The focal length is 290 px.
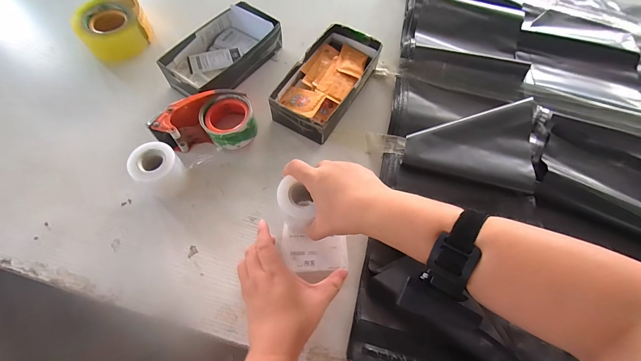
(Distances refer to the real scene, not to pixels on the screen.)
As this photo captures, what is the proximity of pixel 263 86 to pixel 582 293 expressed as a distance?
525 millimetres

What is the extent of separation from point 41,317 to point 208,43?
1.259 meters

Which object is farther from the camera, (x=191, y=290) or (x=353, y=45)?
(x=353, y=45)

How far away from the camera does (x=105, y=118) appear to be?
50.1 centimetres

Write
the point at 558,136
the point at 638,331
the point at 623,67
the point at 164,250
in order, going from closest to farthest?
the point at 638,331 → the point at 164,250 → the point at 558,136 → the point at 623,67

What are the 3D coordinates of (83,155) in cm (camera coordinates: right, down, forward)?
(-37.8, -4.0, 46.2)

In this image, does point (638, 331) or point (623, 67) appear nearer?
point (638, 331)

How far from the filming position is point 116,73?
553mm

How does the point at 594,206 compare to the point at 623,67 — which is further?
the point at 623,67

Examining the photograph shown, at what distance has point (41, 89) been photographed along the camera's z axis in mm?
496

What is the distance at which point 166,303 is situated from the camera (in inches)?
14.93

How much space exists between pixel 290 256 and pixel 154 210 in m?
0.220

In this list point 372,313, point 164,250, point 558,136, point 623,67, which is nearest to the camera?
point 372,313

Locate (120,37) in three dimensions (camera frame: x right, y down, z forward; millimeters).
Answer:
(-368, -264, 535)

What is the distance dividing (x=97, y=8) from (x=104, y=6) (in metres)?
0.012

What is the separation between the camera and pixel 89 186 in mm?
444

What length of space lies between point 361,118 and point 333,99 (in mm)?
74

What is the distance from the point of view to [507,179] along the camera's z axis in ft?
1.463

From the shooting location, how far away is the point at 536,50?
58.7 cm

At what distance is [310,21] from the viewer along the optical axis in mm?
640

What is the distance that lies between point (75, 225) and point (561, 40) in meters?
0.931

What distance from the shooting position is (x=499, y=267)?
0.232 meters

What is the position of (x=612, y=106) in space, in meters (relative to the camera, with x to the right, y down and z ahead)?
(0.529, -0.134, 0.525)
